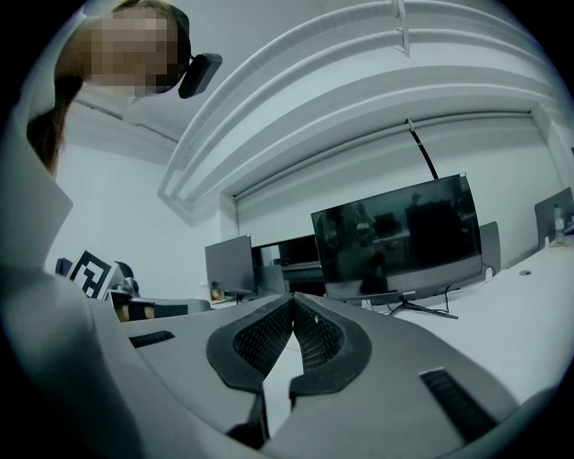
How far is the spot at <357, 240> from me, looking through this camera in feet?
1.4ft.
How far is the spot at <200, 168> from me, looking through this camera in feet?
4.2ft.
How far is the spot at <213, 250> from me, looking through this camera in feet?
3.2ft.
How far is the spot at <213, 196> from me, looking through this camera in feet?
4.4ft.
